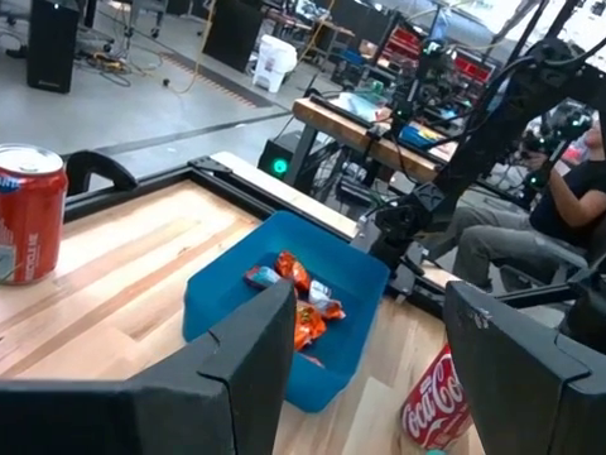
For the log: distance between the spot at x=144, y=47 and the table at pixel x=354, y=130, in centimeters? Round it.

418 centimetres.

Which is nearest the camera out of the table at pixel x=354, y=130 and the spot at x=475, y=349?

The spot at x=475, y=349.

Of the spot at x=130, y=212 and the spot at x=144, y=47, which is a longer way from the camera?

The spot at x=144, y=47.

How far into the scene is the spot at x=201, y=247, counting from the camera, in centimeters? Round it.

58 centimetres.

Is the distance from the camera to the spot at x=190, y=144 greater than the distance to the spot at x=49, y=235?

Yes.

At what distance from the camera does the spot at x=303, y=362 appear, in centimeters? Round it.

38 centimetres.

